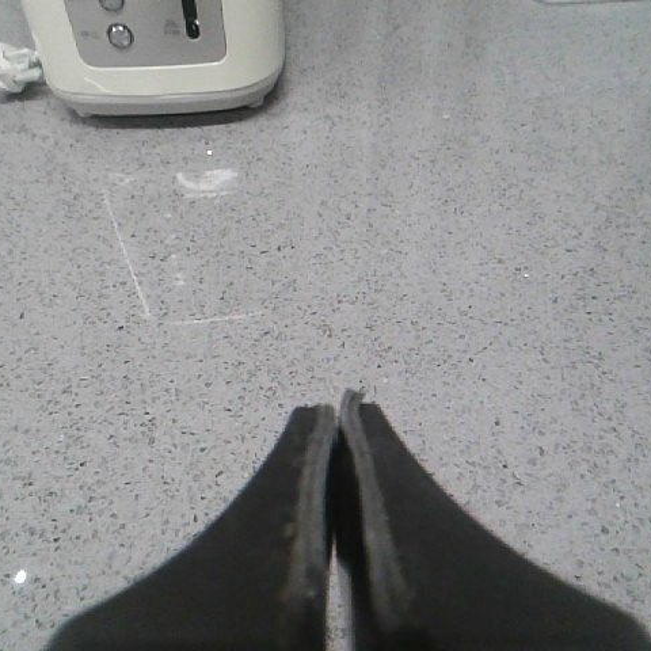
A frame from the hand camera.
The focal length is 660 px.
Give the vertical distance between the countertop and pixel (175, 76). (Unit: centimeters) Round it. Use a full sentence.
Relative to the countertop, the height of pixel (175, 76) is 4 cm.

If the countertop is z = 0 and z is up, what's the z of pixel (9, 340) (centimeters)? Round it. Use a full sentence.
Measured up from the countertop, pixel (9, 340) is at 0 cm.

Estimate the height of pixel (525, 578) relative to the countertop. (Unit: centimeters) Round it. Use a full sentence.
Relative to the countertop, the height of pixel (525, 578) is 16 cm.

